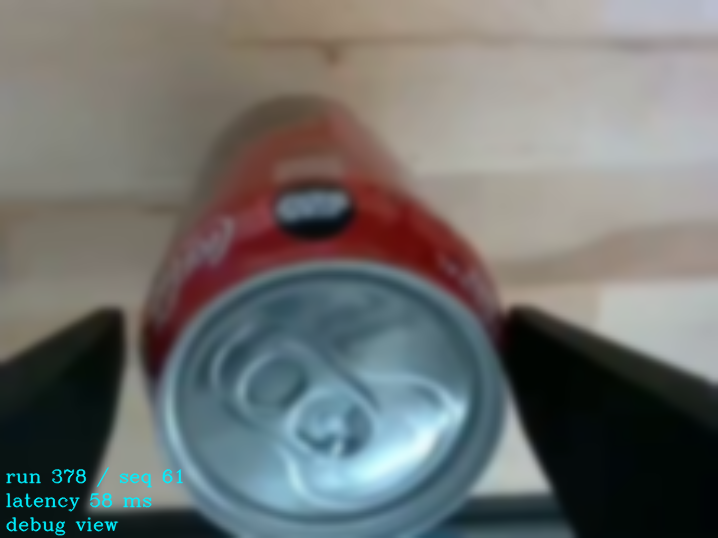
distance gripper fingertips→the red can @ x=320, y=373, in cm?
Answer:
About 1.4cm
